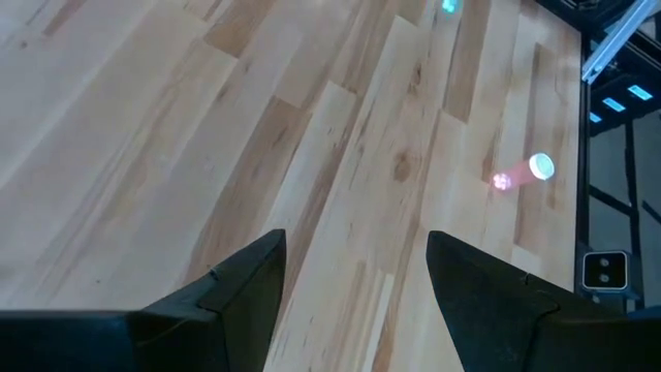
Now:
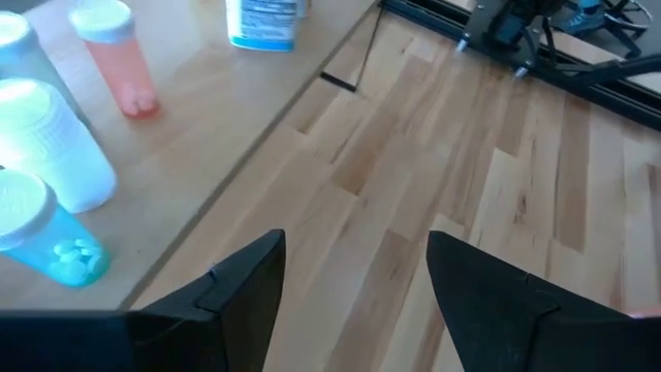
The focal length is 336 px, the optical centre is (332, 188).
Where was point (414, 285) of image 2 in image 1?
[300, 151]
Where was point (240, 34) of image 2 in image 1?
out of view
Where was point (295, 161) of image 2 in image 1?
[158, 14]
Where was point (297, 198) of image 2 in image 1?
[162, 59]
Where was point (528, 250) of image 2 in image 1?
[417, 120]
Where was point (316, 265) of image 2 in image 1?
[188, 133]
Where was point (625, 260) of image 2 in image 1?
[501, 130]
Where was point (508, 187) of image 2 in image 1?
[405, 57]
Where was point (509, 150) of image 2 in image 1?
[410, 18]
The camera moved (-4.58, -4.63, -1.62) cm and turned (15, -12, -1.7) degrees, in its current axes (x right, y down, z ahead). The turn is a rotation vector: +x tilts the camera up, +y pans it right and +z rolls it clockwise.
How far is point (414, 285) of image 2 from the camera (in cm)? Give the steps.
Same point in image 1: (300, 151)
Lens distortion: small
With the camera's turn undone = (300, 151) rotated by (-15, 12, 1.7) degrees = (371, 240)
Shift in y = 240 - 285 = -45 px
Pixels from centre = 240 - 188 = 52 px
Depth = (focal length * move down - pixels from centre * move ahead) / shift = (336 * (-4.63) - 52 * (-1.62)) / (-45) = (-1555.68 - (-84.24)) / (-45) = -1471.44 / (-45) = 32.7 cm
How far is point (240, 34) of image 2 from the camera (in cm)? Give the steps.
Same point in image 1: out of view, so can't triangulate
Depth: about 24.3 cm
